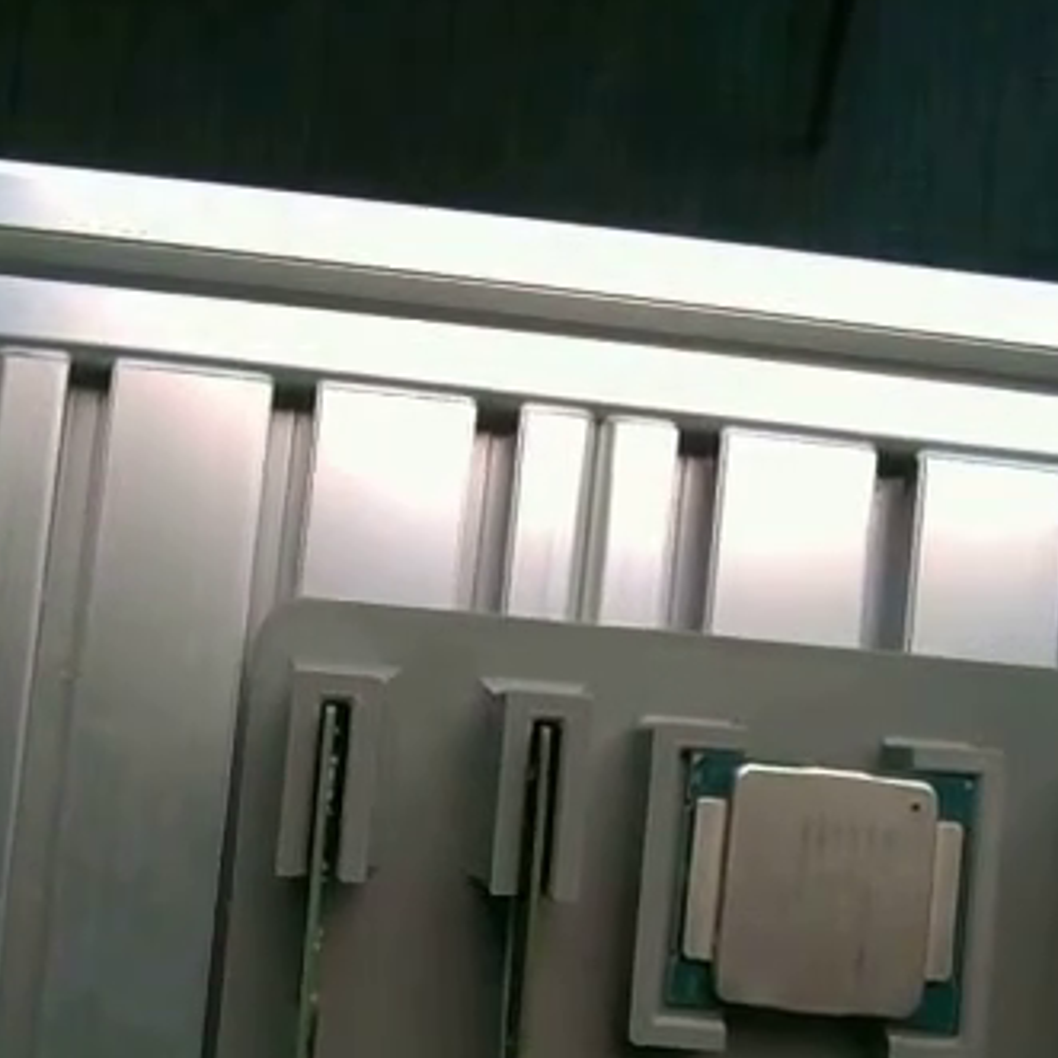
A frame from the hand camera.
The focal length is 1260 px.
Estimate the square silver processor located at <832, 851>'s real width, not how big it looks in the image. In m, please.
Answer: 0.037 m
